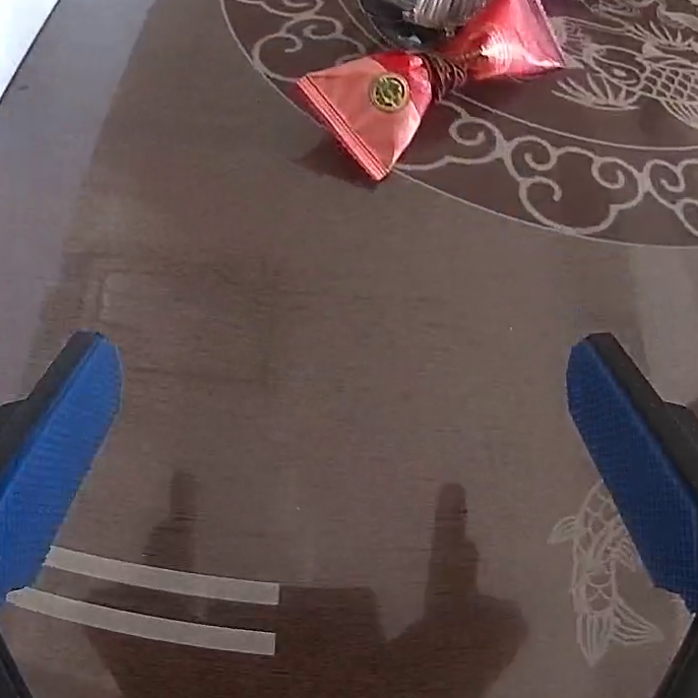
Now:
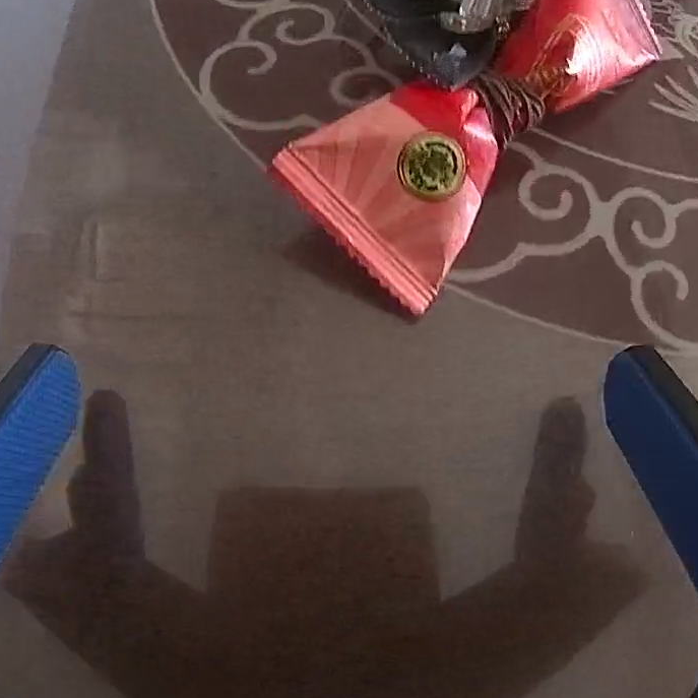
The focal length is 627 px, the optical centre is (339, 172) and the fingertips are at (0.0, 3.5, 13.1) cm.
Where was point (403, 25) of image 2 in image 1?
[382, 21]
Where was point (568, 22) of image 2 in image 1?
[486, 27]
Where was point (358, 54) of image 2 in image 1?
[356, 47]
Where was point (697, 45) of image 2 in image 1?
[597, 61]
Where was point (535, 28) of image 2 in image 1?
[467, 32]
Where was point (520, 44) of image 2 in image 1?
[457, 40]
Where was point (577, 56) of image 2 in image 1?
[489, 46]
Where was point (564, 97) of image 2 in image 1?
[480, 71]
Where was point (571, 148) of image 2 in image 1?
[488, 110]
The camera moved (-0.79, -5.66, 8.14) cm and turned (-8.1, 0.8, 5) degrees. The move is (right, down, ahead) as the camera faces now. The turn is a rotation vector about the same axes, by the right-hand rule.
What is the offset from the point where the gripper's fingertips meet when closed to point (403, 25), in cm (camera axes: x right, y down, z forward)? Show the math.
Match in image 1: (382, 21)
Lens distortion: small
Without the rotation = (382, 21) rotated by (8.1, -0.8, -5) degrees = (357, -80)
Shift in y = -80 - 25 = -105 px
Pixels from centre = -80 - 172 = -252 px
Depth = (focal length * move down - pixels from centre * move ahead) / shift = (627 * (-5.66) - (-252) * 8.14) / (-105) = (-3548.82 - (-2051.28)) / (-105) = -1497.54 / (-105) = 14.3 cm
Right of the camera = (x - centre x) * depth / focal length = (403 - 339) * 14.3 / 627 = 1.5 cm
Down from the camera = (y - centre y) * depth / focal length = (25 - 172) * 14.3 / 627 = -3.4 cm
From the fingertips = (right, down, depth) - fingertips = (1.5, -3.4, 14.3) - (0.0, 3.5, 13.1) = (1.5, -6.9, 1.2) cm
Between the fingers? no
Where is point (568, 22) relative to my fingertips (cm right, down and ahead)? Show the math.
Match in image 1: (486, 27)
Lens distortion: significant, but it mostly cancels in the depth
Without the rotation = (486, 27) rotated by (8.1, -0.8, -5) degrees = (466, -82)
Shift in y = -82 - 22 = -104 px
Pixels from centre = -82 - 172 = -254 px
Depth = (focal length * move down - pixels from centre * move ahead) / shift = (627 * (-5.66) - (-254) * 8.14) / (-104) = (-3548.82 - (-2067.56)) / (-104) = -1481.26 / (-104) = 14.2 cm
Right of the camera ~ 5.6 cm
Down from the camera ~ -3.6 cm
From the fingertips = (right, down, depth) - fingertips = (5.6, -3.6, 14.2) - (0.0, 3.5, 13.1) = (5.6, -7.1, 1.1) cm
Between the fingers? no
